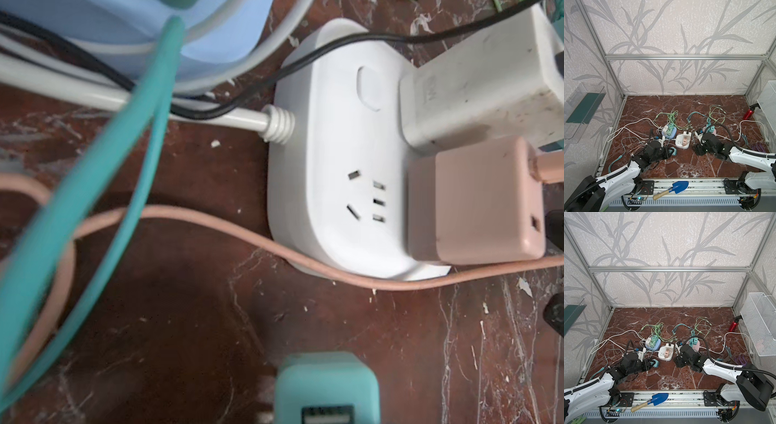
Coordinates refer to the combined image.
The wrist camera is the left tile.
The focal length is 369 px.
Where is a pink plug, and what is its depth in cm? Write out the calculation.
Location: (474, 206)
Edge pixels: (471, 145), (478, 264)
Span in pixels = sqrt((478 - 471)^2 + (264 - 145)^2) = 119 px
Actual span ≈ 4.2 cm
Depth = focal length * actual span / span in pixels = 369 * 4.2 / 119 = 13.0 cm
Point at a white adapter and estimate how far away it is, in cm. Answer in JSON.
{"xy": [491, 86], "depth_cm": 13.1}
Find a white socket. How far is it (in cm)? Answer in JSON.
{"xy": [338, 183], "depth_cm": 13.4}
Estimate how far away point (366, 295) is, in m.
0.181
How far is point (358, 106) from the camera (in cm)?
14.6
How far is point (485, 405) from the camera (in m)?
0.246
